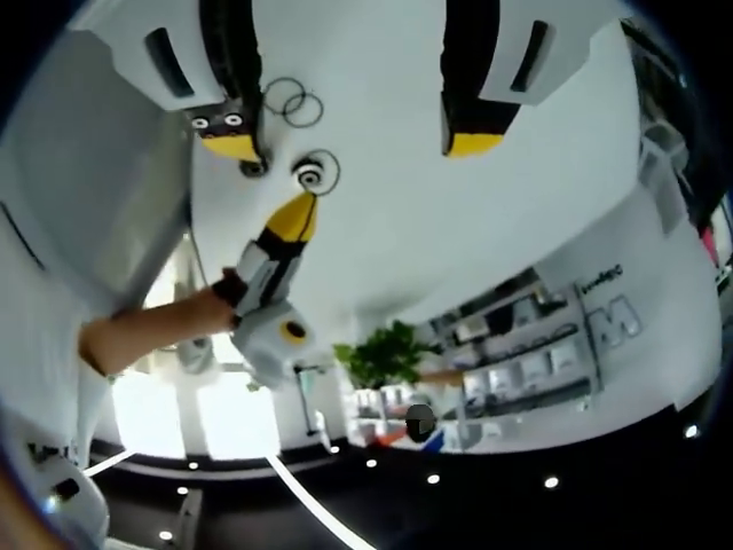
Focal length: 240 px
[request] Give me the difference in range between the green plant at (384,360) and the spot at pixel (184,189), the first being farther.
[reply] 53.9 centimeters farther.
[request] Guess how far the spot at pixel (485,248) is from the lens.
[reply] Roughly 62.4 centimeters from the viewpoint.
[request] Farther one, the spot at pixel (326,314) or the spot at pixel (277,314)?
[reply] The spot at pixel (326,314), I'd say.
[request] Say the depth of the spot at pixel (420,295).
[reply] Maybe 89.7 centimeters.
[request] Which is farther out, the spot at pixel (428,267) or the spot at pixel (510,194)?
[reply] The spot at pixel (428,267) is deeper.
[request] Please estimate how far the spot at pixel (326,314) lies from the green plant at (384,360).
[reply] About 26.8 centimeters, straight-line.
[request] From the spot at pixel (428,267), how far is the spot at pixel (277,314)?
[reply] Around 51.2 centimeters, point to point.
